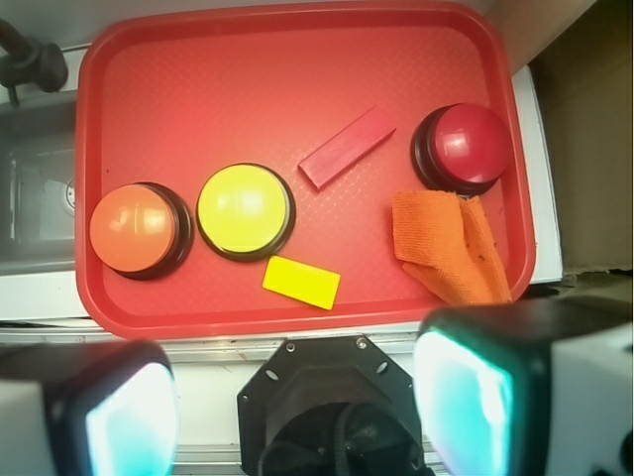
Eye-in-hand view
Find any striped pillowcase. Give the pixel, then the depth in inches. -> Not visible.
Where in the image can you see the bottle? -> Not in frame.
Is an orange-domed button visible? (Y/N) -> Y.
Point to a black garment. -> No black garment in this image.
Find a red tray and give the pixel. -> <198, 90>
depth of the orange cloth
A rough figure will do. -> 10 inches.
